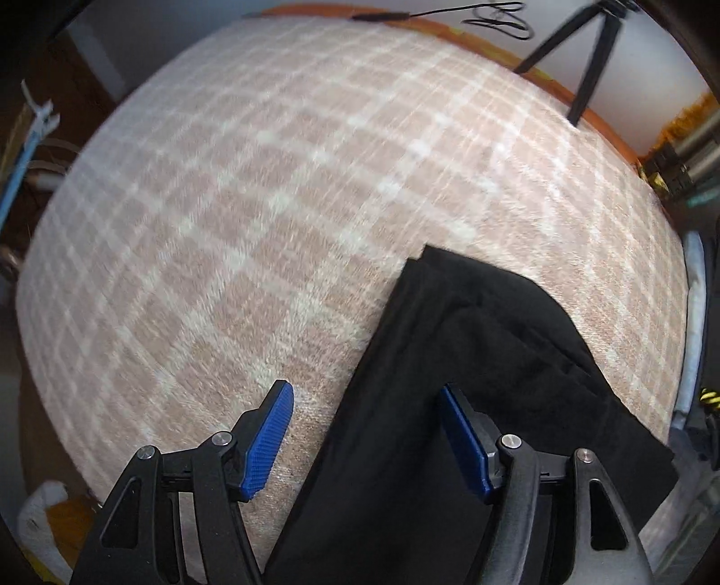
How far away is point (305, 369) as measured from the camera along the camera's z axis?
12.5 centimetres

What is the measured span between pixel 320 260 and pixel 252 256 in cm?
3.6

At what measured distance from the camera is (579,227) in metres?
0.141

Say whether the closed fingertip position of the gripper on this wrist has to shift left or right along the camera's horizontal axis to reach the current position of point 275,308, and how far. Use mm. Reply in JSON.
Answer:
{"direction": "left", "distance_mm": 43}

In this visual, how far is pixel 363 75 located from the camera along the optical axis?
0.157m

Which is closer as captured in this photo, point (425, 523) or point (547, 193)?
point (425, 523)

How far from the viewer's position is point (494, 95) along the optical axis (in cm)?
15.9

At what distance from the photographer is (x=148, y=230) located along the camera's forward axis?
0.131m

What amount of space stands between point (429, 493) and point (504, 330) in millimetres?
90

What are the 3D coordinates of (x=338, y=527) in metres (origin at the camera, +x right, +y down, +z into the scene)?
(-0.012, 0.108, 0.106)

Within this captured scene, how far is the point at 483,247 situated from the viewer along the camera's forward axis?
0.137 meters

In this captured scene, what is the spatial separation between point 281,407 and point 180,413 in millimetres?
69

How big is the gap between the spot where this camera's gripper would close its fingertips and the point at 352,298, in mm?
43

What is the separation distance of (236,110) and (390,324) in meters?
0.188

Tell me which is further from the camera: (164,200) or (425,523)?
(164,200)

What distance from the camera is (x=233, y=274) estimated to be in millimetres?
130

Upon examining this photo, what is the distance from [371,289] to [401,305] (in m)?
0.016

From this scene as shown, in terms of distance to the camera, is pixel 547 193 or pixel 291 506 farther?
pixel 547 193

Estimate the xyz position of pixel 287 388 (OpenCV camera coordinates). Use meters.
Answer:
(-0.032, 0.033, 0.112)

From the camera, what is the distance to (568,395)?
0.393ft

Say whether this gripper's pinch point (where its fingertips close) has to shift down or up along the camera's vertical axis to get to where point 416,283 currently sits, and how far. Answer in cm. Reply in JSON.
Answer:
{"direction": "up", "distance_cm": 5.0}

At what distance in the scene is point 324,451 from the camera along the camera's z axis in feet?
0.380

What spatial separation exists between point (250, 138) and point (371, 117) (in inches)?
3.18

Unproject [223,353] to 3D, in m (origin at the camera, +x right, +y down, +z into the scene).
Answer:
(-0.069, 0.021, 0.124)

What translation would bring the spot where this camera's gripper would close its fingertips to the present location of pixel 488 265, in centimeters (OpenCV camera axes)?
(6.6, -6.1, 0.6)
